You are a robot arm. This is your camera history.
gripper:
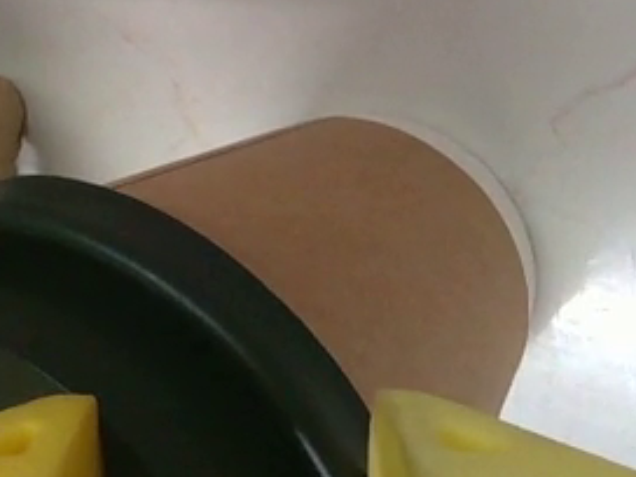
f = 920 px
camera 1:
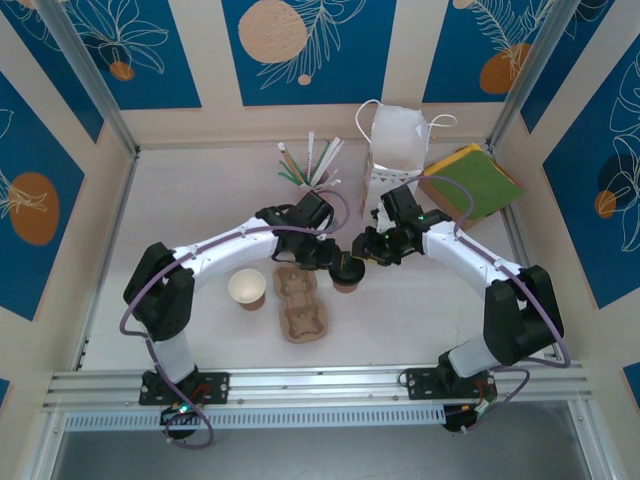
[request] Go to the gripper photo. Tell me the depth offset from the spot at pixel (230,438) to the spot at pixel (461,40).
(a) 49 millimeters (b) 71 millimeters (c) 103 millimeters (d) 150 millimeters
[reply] b
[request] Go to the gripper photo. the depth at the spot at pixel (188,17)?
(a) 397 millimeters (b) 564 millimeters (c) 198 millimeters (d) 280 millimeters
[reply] c
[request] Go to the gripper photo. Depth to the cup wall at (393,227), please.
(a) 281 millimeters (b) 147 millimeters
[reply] b
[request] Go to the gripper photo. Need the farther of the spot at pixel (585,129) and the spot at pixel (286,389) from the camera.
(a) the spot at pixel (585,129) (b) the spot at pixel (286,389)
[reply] a
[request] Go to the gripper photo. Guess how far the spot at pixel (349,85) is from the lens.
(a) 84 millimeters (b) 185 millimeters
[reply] b
